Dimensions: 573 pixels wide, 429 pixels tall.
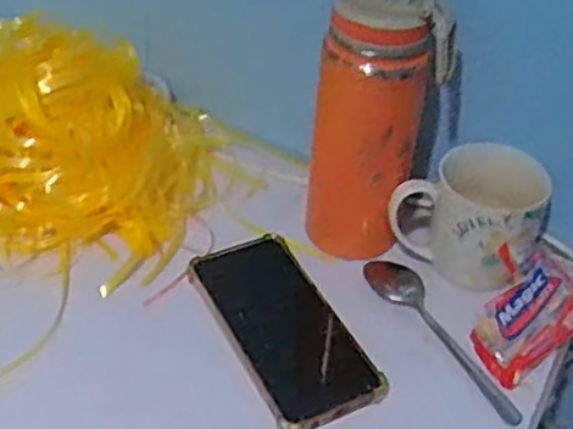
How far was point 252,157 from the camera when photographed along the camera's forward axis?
2.418ft

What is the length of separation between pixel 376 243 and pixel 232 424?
0.179 metres

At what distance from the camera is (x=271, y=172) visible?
724 mm

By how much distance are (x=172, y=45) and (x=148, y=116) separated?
16.7cm

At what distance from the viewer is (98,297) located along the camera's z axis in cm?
62.9

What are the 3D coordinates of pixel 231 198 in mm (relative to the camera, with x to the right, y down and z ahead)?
(-47, -14, 703)

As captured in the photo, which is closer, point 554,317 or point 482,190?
point 554,317

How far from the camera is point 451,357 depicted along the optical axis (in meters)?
0.585

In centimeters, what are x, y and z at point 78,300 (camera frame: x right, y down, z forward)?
(-15.4, 6.3, 62.7)

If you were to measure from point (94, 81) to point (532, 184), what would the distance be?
35.2cm

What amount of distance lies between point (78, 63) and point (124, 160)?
0.084 meters

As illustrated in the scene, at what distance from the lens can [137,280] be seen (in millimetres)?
637

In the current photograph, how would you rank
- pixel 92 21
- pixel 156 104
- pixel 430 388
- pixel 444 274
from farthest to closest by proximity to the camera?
pixel 92 21, pixel 156 104, pixel 444 274, pixel 430 388

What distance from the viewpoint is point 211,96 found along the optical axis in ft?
2.858

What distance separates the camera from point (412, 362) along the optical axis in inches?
22.72

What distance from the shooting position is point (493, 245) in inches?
23.68

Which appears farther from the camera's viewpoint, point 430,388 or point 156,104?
point 156,104

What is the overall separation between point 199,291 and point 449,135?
235 millimetres

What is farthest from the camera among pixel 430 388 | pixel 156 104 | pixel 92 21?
pixel 92 21

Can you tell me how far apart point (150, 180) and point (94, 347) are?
146 millimetres

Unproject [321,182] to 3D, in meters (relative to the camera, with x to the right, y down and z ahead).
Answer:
(0.027, -0.025, 0.636)

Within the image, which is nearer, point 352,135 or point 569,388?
point 352,135

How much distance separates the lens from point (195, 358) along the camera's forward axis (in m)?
0.593
